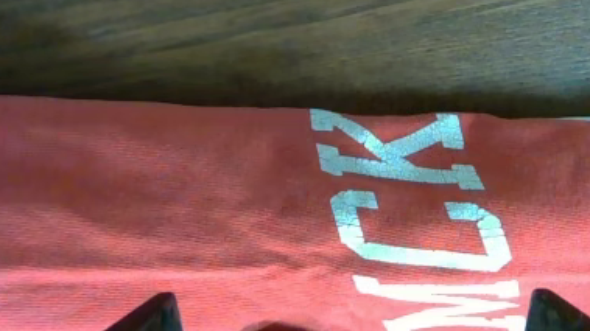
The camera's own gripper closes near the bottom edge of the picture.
How far ahead of the fingertips, along the approach axis, is the orange-red T-shirt near column 351, row 240 in inches? Number only. -> 1.1
